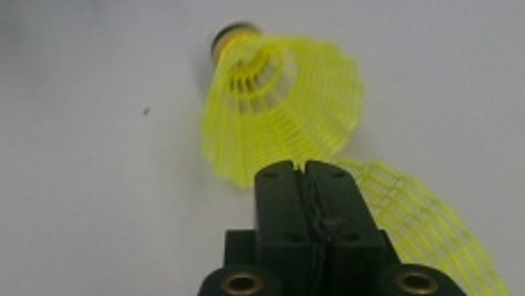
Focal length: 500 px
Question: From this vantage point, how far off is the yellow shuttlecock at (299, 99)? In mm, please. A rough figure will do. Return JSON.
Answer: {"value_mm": 219}

